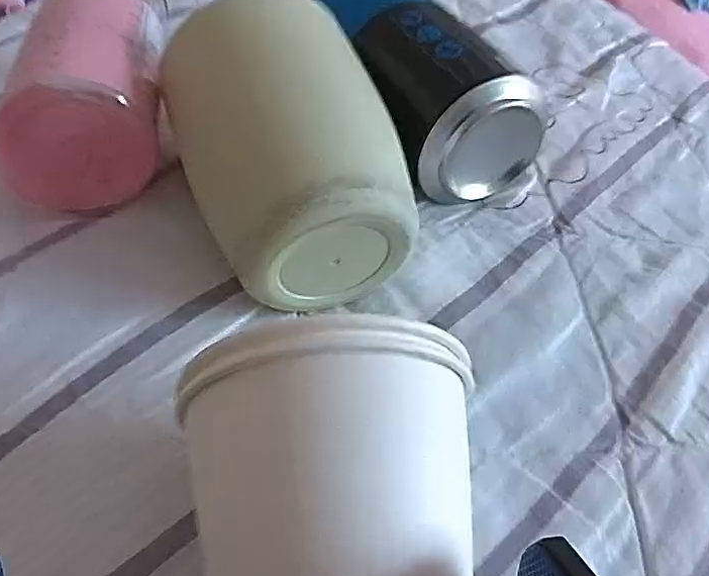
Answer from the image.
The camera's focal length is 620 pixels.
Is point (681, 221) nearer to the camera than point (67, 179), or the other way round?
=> point (67, 179)
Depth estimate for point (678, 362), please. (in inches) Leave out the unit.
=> 8.3
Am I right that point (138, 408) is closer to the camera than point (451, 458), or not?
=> no
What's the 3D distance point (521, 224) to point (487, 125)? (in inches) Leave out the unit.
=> 1.8
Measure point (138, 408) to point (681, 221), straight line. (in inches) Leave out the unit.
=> 9.6
